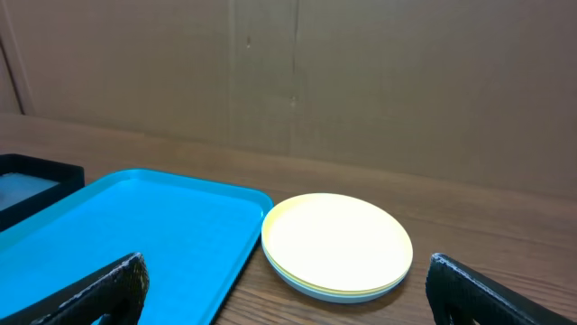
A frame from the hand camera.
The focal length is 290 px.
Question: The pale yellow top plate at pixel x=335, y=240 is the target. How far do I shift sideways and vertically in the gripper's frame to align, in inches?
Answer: Shift 2.5 inches to the right and 7.3 inches down.

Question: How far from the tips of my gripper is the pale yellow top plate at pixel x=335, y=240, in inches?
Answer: Around 12.1 inches, I'd say.

